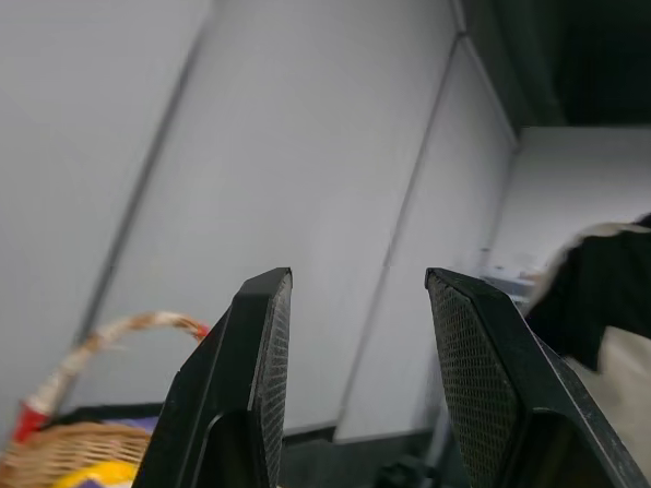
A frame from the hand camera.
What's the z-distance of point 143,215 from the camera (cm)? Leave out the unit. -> 92.7
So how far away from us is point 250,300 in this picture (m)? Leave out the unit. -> 0.078
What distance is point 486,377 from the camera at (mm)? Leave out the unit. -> 69
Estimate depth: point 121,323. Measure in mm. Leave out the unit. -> 388
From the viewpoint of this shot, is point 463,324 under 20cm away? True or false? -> true
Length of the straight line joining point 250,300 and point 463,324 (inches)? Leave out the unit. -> 1.6
